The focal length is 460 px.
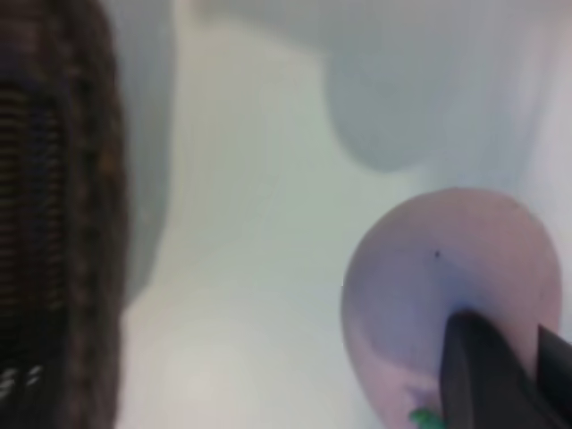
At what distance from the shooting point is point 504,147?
29.7cm

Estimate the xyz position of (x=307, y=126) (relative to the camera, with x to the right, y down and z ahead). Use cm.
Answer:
(1.1, -4.8, 28.2)

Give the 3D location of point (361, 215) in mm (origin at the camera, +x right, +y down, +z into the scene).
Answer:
(46, 7, 290)

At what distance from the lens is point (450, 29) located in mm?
292

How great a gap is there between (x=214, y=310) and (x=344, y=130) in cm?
13.8

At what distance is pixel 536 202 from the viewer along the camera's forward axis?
0.302 meters

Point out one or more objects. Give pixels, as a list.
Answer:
- peach [438, 304]

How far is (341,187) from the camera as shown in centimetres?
28.7

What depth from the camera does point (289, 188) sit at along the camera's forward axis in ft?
0.929

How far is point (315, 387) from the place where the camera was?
0.969ft

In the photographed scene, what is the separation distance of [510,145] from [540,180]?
0.103 ft

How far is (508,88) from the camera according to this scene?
0.971 ft

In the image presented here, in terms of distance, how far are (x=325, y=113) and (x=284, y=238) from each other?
0.268 ft

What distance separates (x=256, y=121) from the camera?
0.279 meters

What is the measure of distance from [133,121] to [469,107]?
20.8 centimetres
